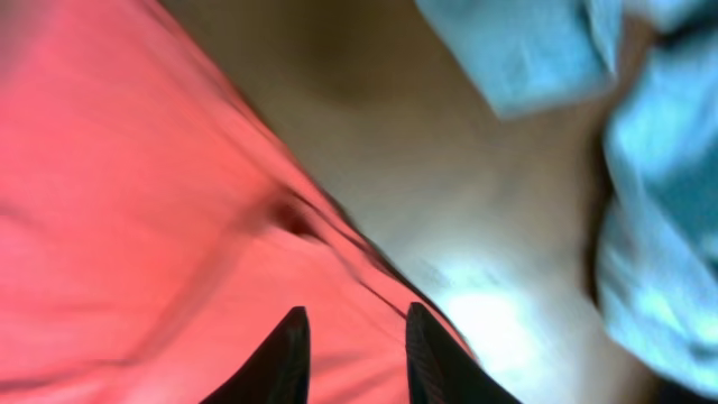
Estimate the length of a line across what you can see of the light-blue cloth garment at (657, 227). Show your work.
Actual size ≈ 13.9 cm
Edge pixels: (657, 49), (657, 372)
Size in the image = 372 − 49 = 323 px
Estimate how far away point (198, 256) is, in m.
0.195
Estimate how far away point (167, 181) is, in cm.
18.5
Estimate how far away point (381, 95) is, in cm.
16.4
